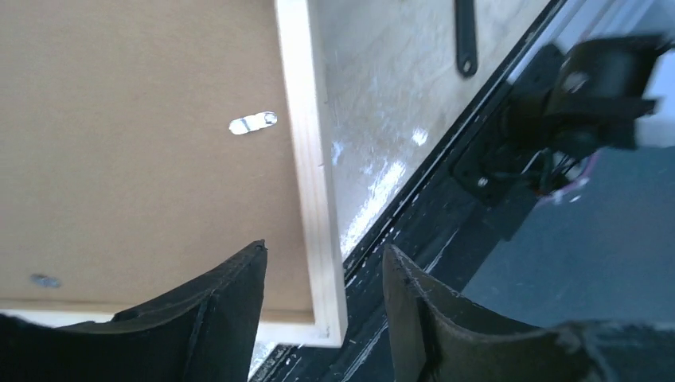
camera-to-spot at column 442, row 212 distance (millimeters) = 375
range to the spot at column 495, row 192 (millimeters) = 384
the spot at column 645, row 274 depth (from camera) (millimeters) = 441
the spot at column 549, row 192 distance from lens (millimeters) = 401
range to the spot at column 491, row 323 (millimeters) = 67
